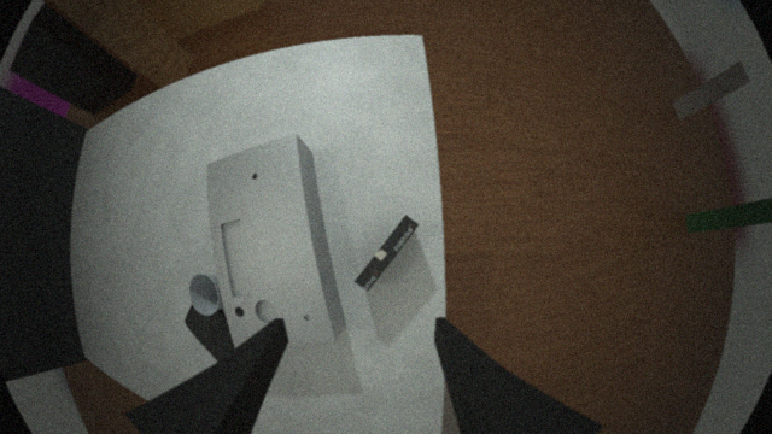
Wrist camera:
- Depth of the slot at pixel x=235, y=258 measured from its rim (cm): 0.5
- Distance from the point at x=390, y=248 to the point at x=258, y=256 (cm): 13.6
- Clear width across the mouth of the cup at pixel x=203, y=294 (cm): 5.0
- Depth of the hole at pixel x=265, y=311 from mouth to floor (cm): 0.7
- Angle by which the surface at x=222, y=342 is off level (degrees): 0
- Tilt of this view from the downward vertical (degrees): 7
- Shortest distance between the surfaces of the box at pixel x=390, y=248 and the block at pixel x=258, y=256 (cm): 3.1
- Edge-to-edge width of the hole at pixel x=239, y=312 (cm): 1.3
